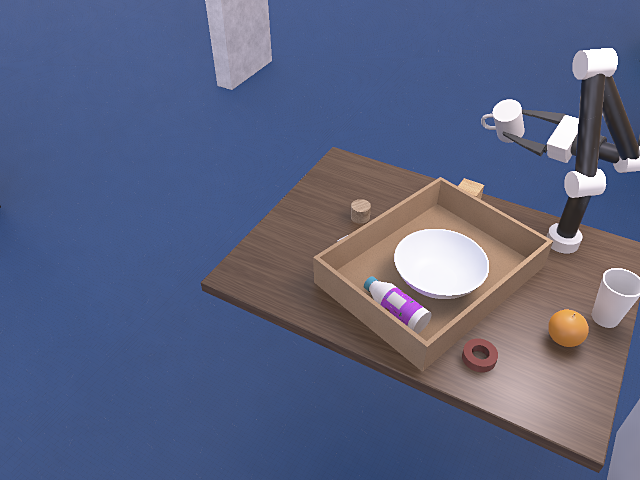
Seen from the camera, the bottle seen at 398,304 lies at a depth of 3.6 ft.
The scene depth at the cylinder seen at 360,211 is 4.4 ft.
From the look of it, the bowl seen at 441,263 is 4.1 ft from the camera.
